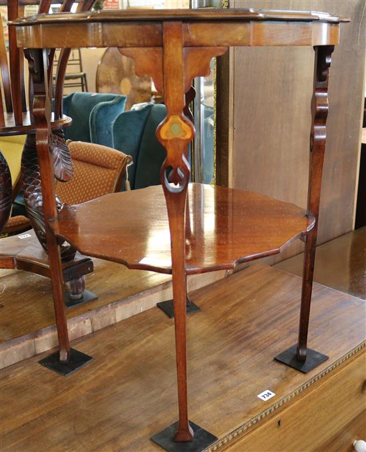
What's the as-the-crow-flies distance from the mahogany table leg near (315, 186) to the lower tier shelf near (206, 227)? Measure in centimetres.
Around 23.8cm, point to point.
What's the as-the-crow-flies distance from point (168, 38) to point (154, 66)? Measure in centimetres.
Around 5.6cm, point to point.
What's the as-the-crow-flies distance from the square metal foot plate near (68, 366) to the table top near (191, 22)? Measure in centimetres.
Around 84.1cm, point to point.
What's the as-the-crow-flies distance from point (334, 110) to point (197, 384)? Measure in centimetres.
Around 114.8cm, point to point.
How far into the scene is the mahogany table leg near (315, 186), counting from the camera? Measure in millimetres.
It's 1701mm away.
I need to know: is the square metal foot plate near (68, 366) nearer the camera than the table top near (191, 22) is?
nope
